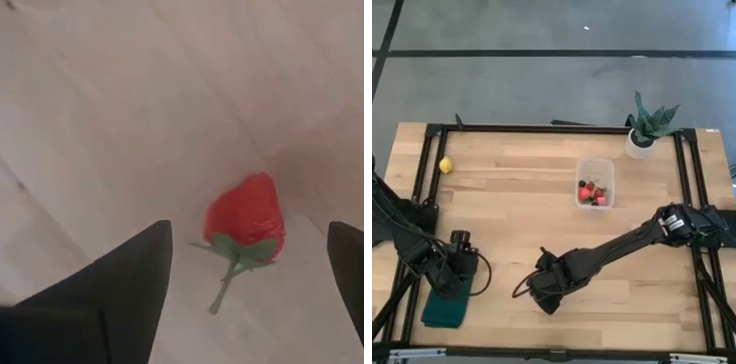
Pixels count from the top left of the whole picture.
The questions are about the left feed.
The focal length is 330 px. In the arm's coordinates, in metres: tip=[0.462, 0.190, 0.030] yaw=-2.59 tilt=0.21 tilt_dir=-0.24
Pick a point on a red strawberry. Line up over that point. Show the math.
Red strawberry: pixel (245, 220)
Where the gripper would land: (258, 233)
Error right in the picture ≈ -0.005 m
Error up in the picture ≈ 0.004 m
Picture right, in the arm's axes = (cos(yaw), sin(yaw)) = (cos(-2.59), sin(-2.59)) = (-0.852, -0.524)
Picture up, in the arm's axes = (-sin(yaw), cos(yaw)) = (0.524, -0.852)
Move = error right * picture right + error up * picture up = -0.005 * (-0.852, -0.524) + 0.004 * (0.524, -0.852) = (0.006, -0.001) m
New position = tip + move = (0.462, 0.190) + (0.006, -0.001) = (0.468, 0.189) m
Distance to move = sqrt(0.006^2 + (-0.001)^2) = 0.006 m
Lined up to begin with (within 0.02 m)? 0.006 < 0.02, so yes
